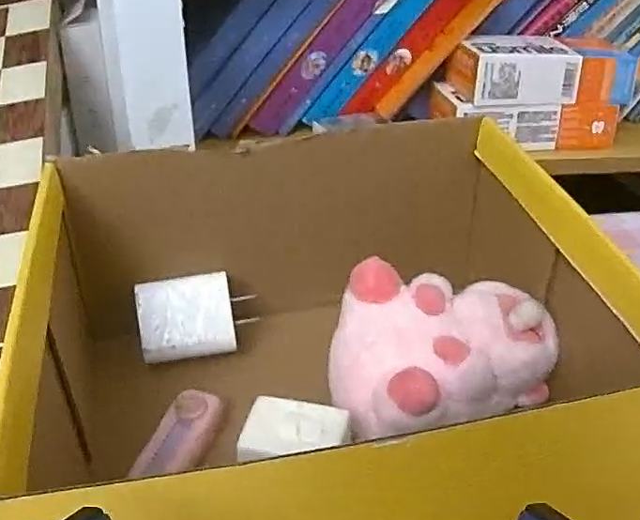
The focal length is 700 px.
[request] Tell me how far into the scene the spot at 162,509 sits, measured from the camera. I need it in inches. Number only.
[reply] 7.1
[request] How far does the spot at 501,495 lie from the point of view of this shot? I need it in inches. Number only.
[reply] 8.3
[request] Could you estimate how much farther the spot at 444,63 is from the camera than the spot at 44,265? I need it in inches. Number only.
[reply] 9.8
